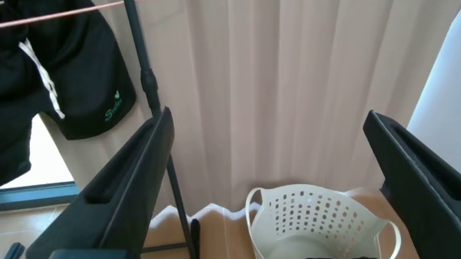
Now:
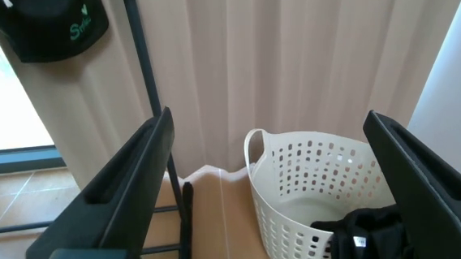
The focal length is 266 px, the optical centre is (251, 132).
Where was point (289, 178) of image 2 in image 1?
[284, 220]
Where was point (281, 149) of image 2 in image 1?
[277, 199]
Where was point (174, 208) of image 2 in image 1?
[184, 244]
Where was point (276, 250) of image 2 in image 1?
out of view
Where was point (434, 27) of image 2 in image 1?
[411, 92]
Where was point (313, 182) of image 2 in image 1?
[305, 223]
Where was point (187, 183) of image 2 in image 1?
[194, 220]
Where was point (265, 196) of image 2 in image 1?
[264, 238]
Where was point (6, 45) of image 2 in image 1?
[48, 122]
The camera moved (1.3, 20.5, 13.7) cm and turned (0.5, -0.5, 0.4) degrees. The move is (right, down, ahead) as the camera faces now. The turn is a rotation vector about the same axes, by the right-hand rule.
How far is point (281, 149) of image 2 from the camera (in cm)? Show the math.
Match in image 1: (277, 199)
Lens distortion: small
Without the rotation = (277, 199) rotated by (-0.5, 0.5, -0.4) degrees = (280, 201)
Shift in y = 201 - 149 = 52 px
Pixels from centre = 201 - 132 = 69 px
Depth = (focal length · move down - pixels from centre · move ahead) / shift = (266 · 20.5 - 69 · 13.7) / 52 = (5453 - 945.3) / 52 = 4507.7 / 52 = 86.7 cm
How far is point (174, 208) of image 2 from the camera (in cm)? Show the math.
Match in image 1: (184, 244)
Lens distortion: small
Without the rotation = (184, 244) rotated by (-0.5, 0.5, -0.4) degrees = (187, 247)
Shift in y = 247 - 208 = 39 px
Pixels from centre = 247 - 132 = 115 px
Depth = (focal length · move down - pixels from centre · move ahead) / shift = (266 · 20.5 - 115 · 13.7) / 39 = (5453 - 1575.5) / 39 = 3877.5 / 39 = 99.4 cm
